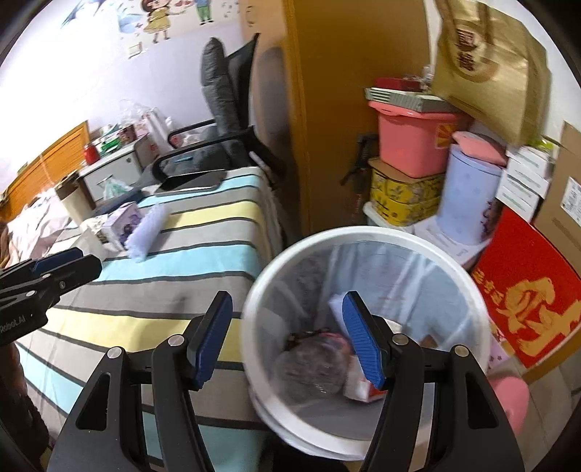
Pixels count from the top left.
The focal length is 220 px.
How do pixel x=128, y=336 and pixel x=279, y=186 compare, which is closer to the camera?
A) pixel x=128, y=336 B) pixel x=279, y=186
A

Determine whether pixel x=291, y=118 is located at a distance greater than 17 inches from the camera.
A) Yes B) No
A

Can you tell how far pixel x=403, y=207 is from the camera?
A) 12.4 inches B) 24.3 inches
B

